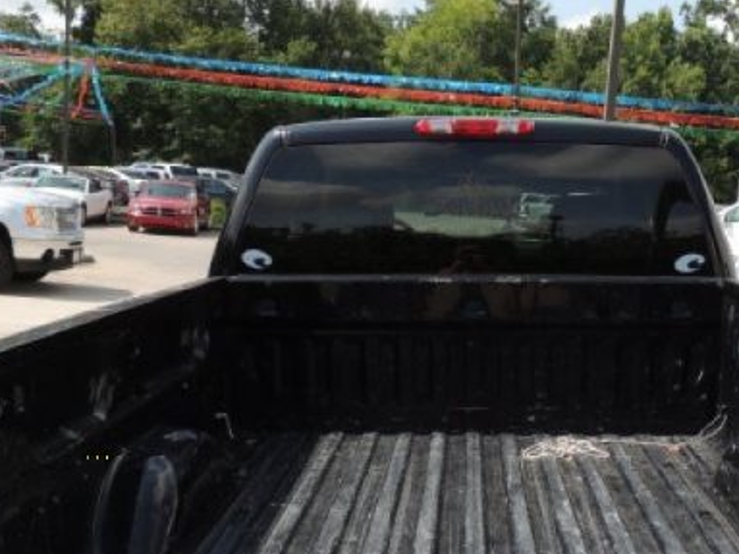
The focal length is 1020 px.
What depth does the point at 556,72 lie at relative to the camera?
6538cm

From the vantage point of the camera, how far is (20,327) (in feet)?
40.0

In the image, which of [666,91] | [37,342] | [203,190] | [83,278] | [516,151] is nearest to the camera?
[37,342]

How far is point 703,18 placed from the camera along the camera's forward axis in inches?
2895

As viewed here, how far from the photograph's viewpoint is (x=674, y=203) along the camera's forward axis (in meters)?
3.91

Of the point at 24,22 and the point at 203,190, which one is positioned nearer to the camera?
the point at 203,190

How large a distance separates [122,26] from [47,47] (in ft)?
55.1

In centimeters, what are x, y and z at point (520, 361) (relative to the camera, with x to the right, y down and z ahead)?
(60, 34, 398)

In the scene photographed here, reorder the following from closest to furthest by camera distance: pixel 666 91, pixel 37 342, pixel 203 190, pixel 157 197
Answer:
pixel 37 342
pixel 157 197
pixel 203 190
pixel 666 91

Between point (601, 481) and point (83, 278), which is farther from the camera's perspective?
point (83, 278)

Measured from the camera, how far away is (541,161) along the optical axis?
3.92 m

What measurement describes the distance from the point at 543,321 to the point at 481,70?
65.9 meters

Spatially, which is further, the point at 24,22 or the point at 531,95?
the point at 24,22

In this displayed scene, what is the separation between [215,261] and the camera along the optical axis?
410 centimetres

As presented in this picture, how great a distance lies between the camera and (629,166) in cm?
390

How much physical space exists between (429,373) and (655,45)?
209 feet

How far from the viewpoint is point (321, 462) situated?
3.70 m

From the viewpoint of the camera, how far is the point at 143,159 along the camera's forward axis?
56.8 meters

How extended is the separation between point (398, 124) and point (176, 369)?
4.19ft

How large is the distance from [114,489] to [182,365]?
83 cm

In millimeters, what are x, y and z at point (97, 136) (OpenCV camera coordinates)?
(-14520, -7480, 57568)

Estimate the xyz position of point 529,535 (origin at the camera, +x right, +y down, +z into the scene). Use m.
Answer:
(0.49, 0.78, 3.01)

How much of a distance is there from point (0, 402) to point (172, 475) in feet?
2.76
